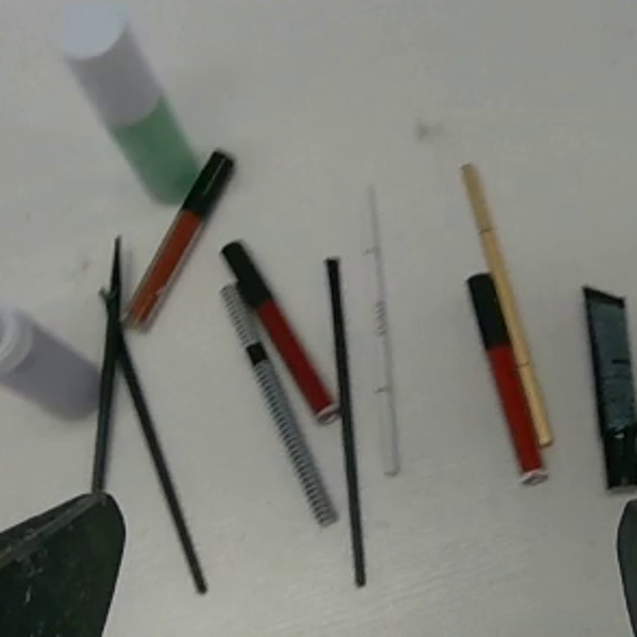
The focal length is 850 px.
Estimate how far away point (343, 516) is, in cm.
39.2
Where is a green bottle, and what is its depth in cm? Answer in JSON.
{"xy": [133, 98], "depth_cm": 36.3}
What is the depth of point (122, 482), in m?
0.401
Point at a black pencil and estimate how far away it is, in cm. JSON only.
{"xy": [347, 425], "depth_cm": 40.1}
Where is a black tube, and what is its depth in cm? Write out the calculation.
Location: (612, 386)
Endpoints: (603, 293), (626, 489)
Size in pixels = sqrt((626 - 603)^2 + (489 - 293)^2) = 197 px
Actual size: about 9.4 cm
Depth = focal length * actual size / size in pixels = 850 * 9.4 / 197 = 40.6 cm
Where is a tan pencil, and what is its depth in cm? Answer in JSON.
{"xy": [497, 274], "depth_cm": 41.8}
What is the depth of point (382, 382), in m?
0.406
